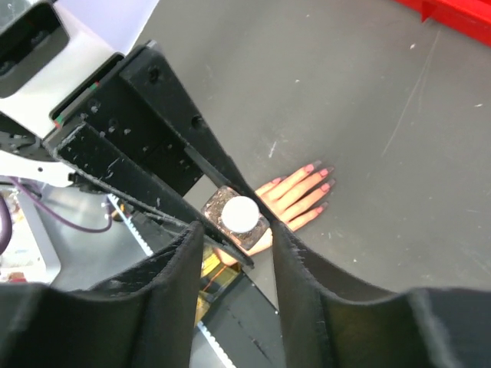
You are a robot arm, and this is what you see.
Question: Toward the small bottle, does the red tray @ [468, 15] need to move up or down in the image?
A) up
B) down
Answer: B)

Question: which way does the red tray @ [468, 15] need to move to get to the small bottle? left or right?
A) right
B) left
Answer: B)

Question: With the small bottle as the destination, does the red tray @ [468, 15] travel closer to the camera or farther from the camera?
A) closer
B) farther
Answer: A)

